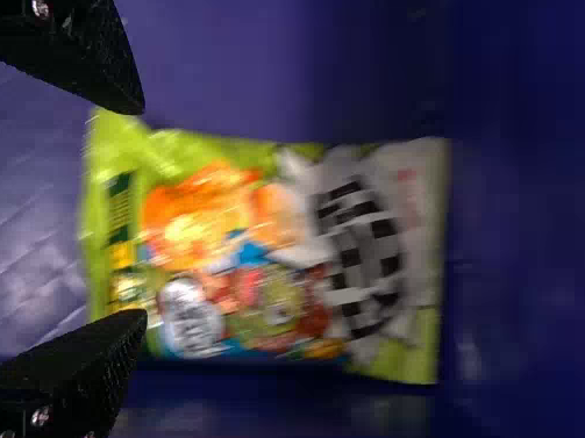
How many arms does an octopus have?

An octopus has eight arms.

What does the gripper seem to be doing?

Picking up or placing a packet

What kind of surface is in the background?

A shiny dark blue surface

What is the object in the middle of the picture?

It is a colorful, shiny packet with green edges and a black-and-white checkered patch.

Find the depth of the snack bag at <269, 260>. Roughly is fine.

11 in

